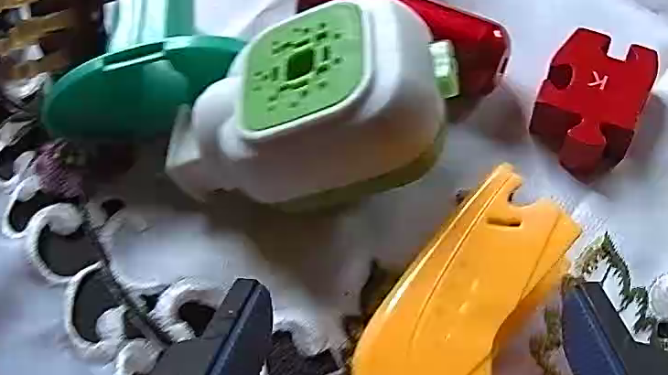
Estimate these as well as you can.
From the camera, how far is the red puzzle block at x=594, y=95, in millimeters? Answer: approximately 163 mm
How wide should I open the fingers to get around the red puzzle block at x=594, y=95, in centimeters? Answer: approximately 3.2 cm
